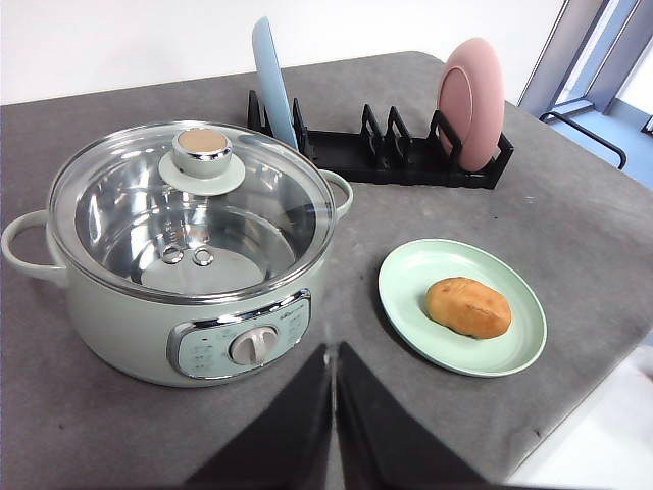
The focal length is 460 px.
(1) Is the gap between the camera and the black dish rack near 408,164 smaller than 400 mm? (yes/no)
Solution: no
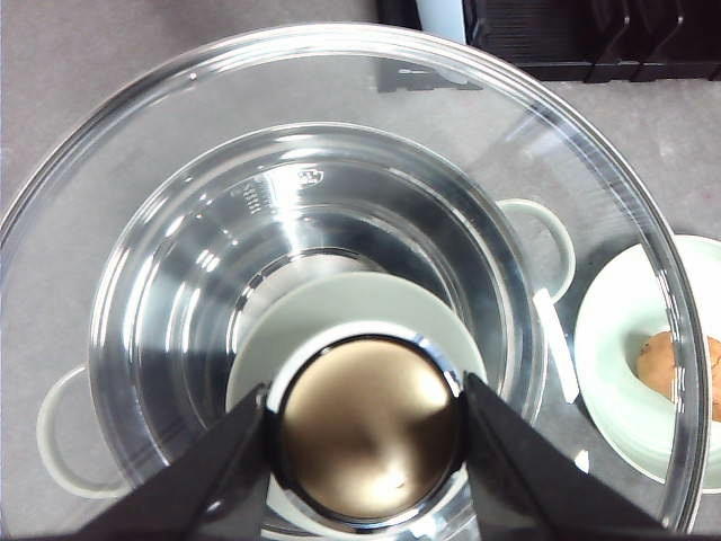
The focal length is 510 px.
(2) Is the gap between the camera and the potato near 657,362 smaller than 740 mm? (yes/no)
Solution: yes
